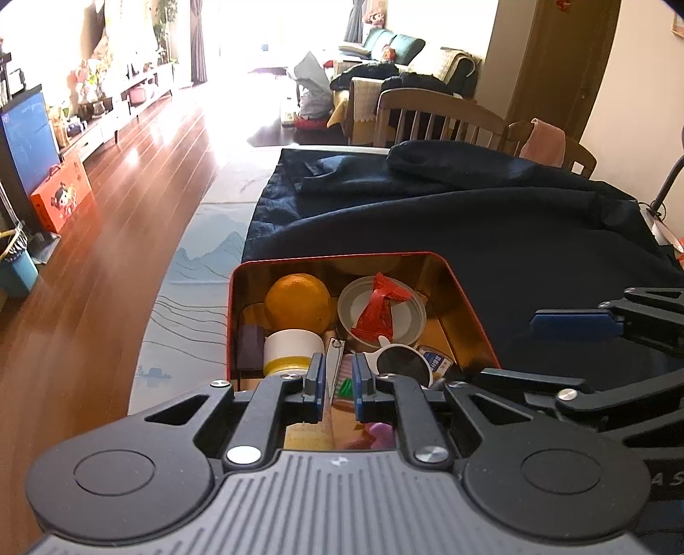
### Give me the direct distance from the red tin near (462, 301) to the white jar near (293, 347). Give it in inches. No need to be exact.
5 inches

### Give me the direct distance from the worktop near (188, 273) to the shallow dish near (411, 324). Give it in inches. No need to be exact.
9 inches

### Give me the direct distance from the dark cloth near (470, 221) to the red wrapper near (381, 307). Give it in inches. No need to be exact.
9 inches

### Give me the direct distance from point (234, 78) to the orange near (299, 304). Give it in inches. No need to be exact.
176 inches

### Give me the direct distance from point (308, 59) to point (444, 134). Give it in inches. No need to be exact.
64 inches

